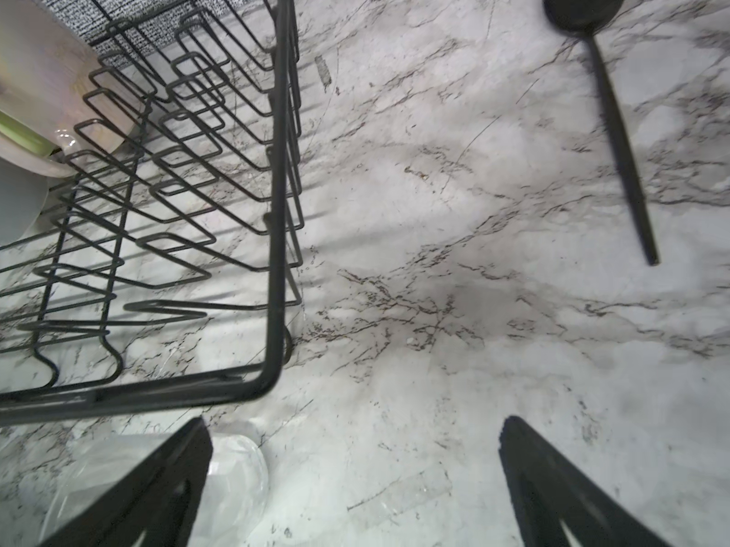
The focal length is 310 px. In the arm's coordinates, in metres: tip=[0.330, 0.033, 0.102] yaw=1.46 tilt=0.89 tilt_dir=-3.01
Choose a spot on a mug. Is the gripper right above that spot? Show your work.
Mug: at (5, 54)
Going straight down, the gripper lands at: (402, 423)
Offset right in the picture ≈ -0.242 m
Offset up in the picture ≈ 0.216 m
Picture right, in the arm's axes = (cos(yaw), sin(yaw)) = (cos(1.46), sin(1.46)) = (0.111, 0.994)
Picture up, in the arm's axes = (-sin(yaw), cos(yaw)) = (-0.994, 0.111)
Move = offset right × picture right + offset up × picture up = -0.242 × (0.111, 0.994) + 0.216 × (-0.994, 0.111) = (-0.242, -0.217) m
New position = tip + move = (0.330, 0.033) + (-0.242, -0.217) = (0.088, -0.184) m
Length of the move = √((-0.242)² + (-0.217)²) = 0.325 m
Lined up (within 0.02 m)? 0.325 ≥ 0.02, so no
